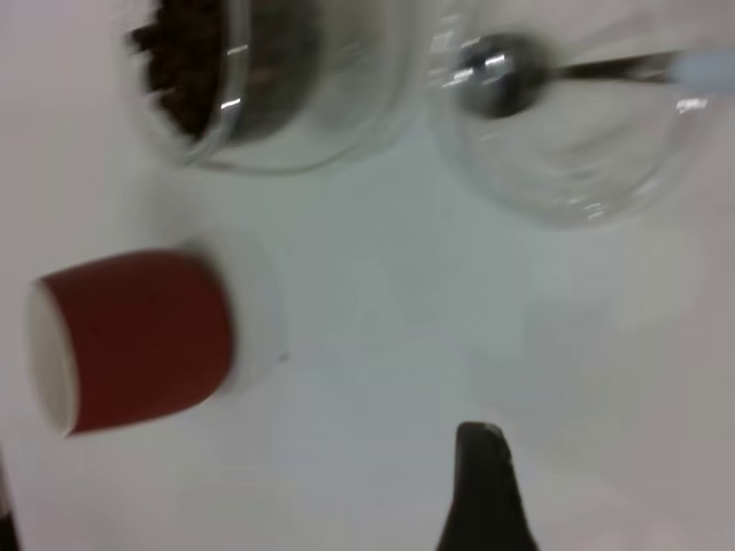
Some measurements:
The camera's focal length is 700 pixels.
Seen from the camera, the red cup @ (132, 338) lies at a depth of 34.6cm.
Out of the surface at (374, 457) and the surface at (524, 232), the one further from the camera is the surface at (374, 457).
The surface at (604, 102) is at a depth of 20.8cm.
The vector from the red cup @ (132, 338) to the surface at (374, 457) has a length of 13.3cm.
The distance from the camera to the surface at (26, 116) is 57.9cm.
In camera coordinates, the surface at (448, 108) has a depth of 25.1cm.
The surface at (326, 194) sits 31.0cm from the camera.
